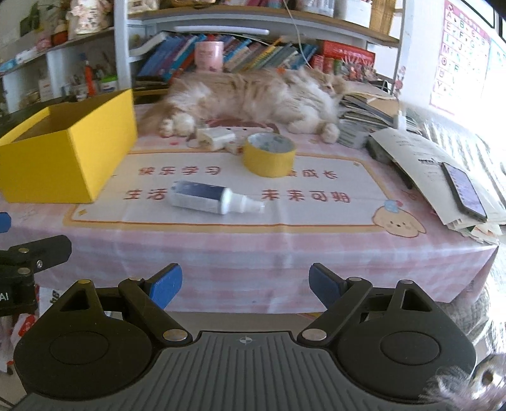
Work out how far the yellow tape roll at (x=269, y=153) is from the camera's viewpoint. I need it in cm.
34.2 centimetres
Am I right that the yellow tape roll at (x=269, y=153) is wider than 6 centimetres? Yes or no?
yes
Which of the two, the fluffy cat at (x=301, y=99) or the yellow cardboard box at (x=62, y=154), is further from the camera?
the fluffy cat
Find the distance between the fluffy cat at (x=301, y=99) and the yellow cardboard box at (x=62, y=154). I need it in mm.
520 millimetres
